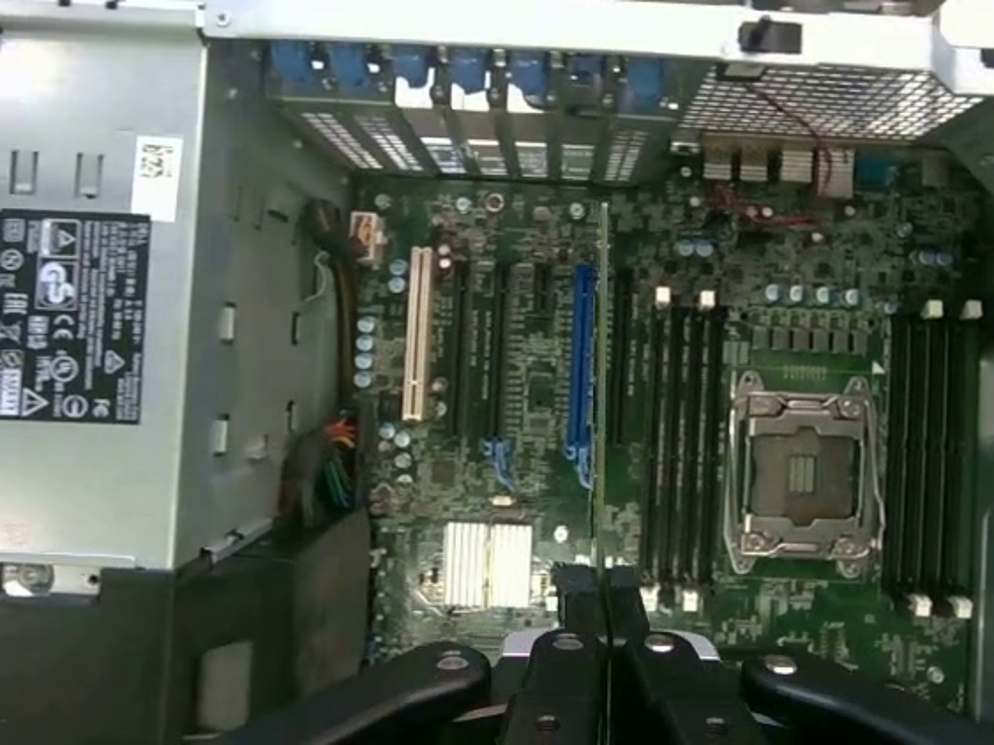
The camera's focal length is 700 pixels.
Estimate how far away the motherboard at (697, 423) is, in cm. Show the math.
Real size: about 31.1 cm
Edge pixels: (361, 415), (971, 430)
Apparent size = sqrt((971 - 361)^2 + (430 - 415)^2) = 610 px
Depth = focal length * real size / apparent size = 700 * 31.1 / 610 = 35.7 cm
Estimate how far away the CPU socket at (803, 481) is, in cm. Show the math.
Real size: about 8.2 cm
Edge pixels: (801, 557), (806, 394)
Apparent size = sqrt((806 - 801)^2 + (557 - 394)^2) = 163 px
Depth = focal length * real size / apparent size = 700 * 8.2 / 163 = 35.2 cm
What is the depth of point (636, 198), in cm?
36.0
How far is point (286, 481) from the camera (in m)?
0.286
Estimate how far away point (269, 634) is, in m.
0.232
